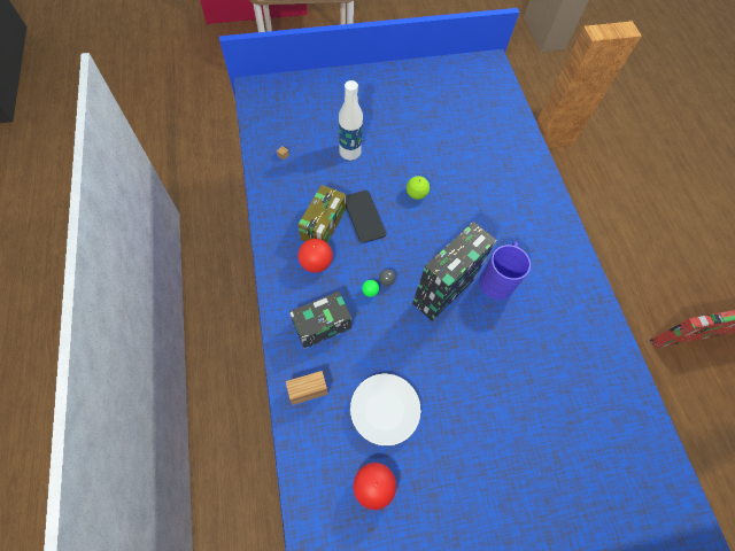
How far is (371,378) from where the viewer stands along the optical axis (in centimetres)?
103.5

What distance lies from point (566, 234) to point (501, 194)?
0.197 metres

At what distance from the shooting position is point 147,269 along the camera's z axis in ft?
4.874

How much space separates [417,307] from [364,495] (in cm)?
42.7

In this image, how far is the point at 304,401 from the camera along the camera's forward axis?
1028 millimetres

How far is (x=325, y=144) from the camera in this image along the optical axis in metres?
1.336

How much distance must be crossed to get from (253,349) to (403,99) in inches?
39.81

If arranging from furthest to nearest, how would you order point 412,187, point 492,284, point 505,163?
point 505,163, point 412,187, point 492,284

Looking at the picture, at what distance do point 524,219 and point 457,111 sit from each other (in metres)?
0.395

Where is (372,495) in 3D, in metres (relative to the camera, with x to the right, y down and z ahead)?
(0.010, 0.406, 0.889)

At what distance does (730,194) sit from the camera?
217.1cm

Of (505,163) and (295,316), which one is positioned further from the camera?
(505,163)

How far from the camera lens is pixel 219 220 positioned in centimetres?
199.5

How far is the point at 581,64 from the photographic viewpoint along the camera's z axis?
180.1cm

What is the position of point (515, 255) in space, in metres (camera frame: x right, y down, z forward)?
(0.341, -0.046, 1.113)

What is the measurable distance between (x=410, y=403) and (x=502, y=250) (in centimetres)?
40.3

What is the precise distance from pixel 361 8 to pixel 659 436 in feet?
8.132

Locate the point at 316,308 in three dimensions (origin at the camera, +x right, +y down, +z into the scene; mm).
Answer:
(-111, 71, 1048)

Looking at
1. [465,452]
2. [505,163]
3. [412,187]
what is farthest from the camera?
[505,163]

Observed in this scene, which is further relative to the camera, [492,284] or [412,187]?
[412,187]

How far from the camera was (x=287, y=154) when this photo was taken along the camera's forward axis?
130.4 cm

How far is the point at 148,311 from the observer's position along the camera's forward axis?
56.45 inches
